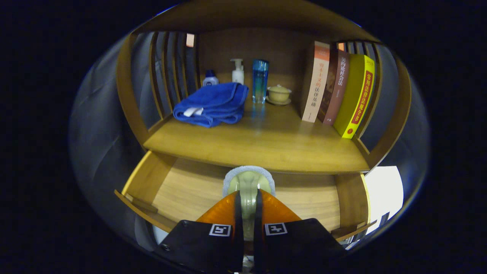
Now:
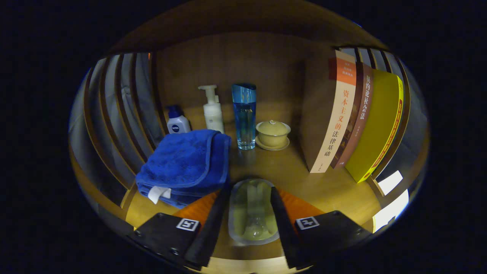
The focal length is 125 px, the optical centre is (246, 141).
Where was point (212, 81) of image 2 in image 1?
[240, 56]
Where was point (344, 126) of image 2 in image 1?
[323, 87]
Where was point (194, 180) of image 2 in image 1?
[221, 102]
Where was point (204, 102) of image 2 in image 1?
[233, 68]
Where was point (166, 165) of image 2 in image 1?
[204, 96]
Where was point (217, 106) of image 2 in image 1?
[241, 72]
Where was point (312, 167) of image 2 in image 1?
[303, 115]
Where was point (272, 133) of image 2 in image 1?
[277, 90]
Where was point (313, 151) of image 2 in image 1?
[304, 104]
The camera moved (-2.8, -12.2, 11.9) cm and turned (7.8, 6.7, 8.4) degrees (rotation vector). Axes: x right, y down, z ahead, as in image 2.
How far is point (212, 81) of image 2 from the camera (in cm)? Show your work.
Match in image 1: (240, 56)
Lens distortion: too large to triangulate
Depth by eye ≈ 27.9 cm
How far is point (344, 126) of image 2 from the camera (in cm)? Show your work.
Match in image 1: (323, 87)
Lens distortion: too large to triangulate
Depth by eye ≈ 16.1 cm
